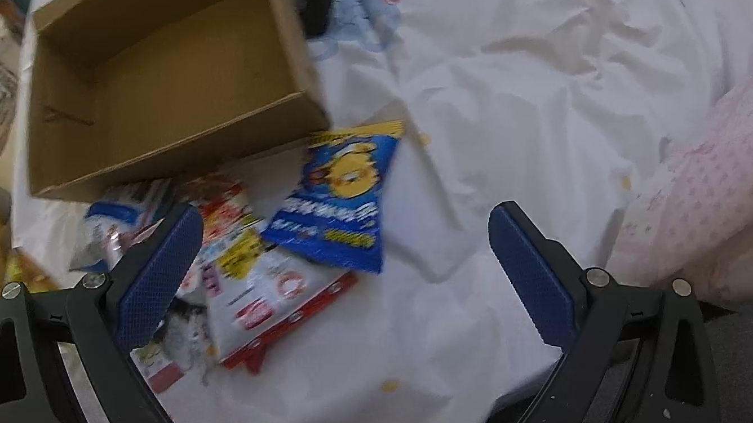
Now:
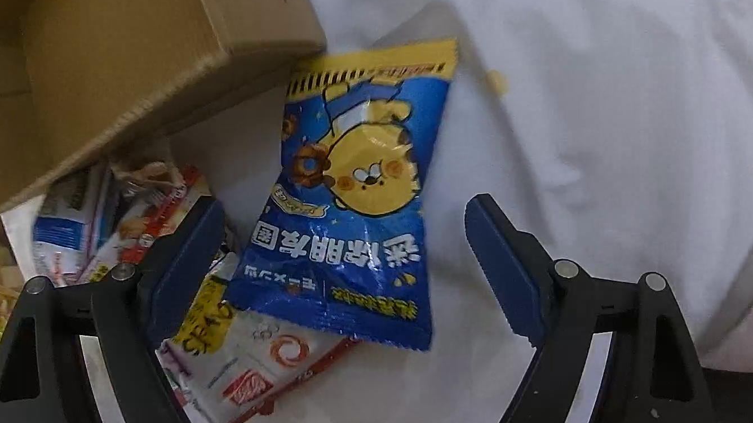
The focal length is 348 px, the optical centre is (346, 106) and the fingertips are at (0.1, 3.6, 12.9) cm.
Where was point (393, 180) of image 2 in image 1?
[364, 178]
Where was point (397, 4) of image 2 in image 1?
[373, 103]
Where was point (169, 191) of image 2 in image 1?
[222, 191]
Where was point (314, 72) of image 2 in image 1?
[323, 136]
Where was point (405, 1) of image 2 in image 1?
[378, 101]
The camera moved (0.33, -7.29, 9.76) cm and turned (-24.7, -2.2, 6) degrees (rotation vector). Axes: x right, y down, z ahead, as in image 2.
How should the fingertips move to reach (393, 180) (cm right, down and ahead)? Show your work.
Same point in image 1: (364, 178)
Lens distortion: small
Without the rotation = (364, 178) rotated by (24.7, 2.2, -6) degrees = (377, 23)
Shift in y = 23 - 180 = -157 px
Pixels from centre = 23 - 106 = -83 px
Depth = (focal length × move down - pixels from centre × move ahead) / shift = (348 × (-7.29) - (-83) × 9.76) / (-157) = (-2536.92 - (-810.08)) / (-157) = -1726.84 / (-157) = 11.0 cm
Right of the camera = (x - centre x) × depth / focal length = (393 - 346) × 11.0 / 348 = 1.5 cm
Down from the camera = (y - centre y) × depth / focal length = (180 - 106) × 11.0 / 348 = 2.3 cm
From the fingertips = (right, down, depth) - fingertips = (1.5, 2.3, 11.0) - (0.1, 3.6, 12.9) = (1.4, -1.3, -1.9) cm
If I closed now, would that point be between the fingertips? maybe
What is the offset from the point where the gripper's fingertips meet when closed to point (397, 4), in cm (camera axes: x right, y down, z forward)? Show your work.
Same point in image 1: (373, 103)
Lens distortion: small
Without the rotation = (373, 103) rotated by (24.7, 2.2, -6) degrees = (381, -62)
Shift in y = -62 - 4 = -66 px
Pixels from centre = -62 - 106 = -168 px
Depth = (focal length × move down - pixels from centre × move ahead) / shift = (348 × (-7.29) - (-168) × 9.76) / (-66) = (-2536.92 - (-1639.68)) / (-66) = -897.24 / (-66) = 13.6 cm
Right of the camera ≈ 2.1 cm
Down from the camera ≈ -4.2 cm
From the fingertips = (right, down, depth) - fingertips = (2.1, -4.2, 13.6) - (0.1, 3.6, 12.9) = (2.0, -7.8, 0.7) cm
If I closed now, would that point be between the fingertips? no
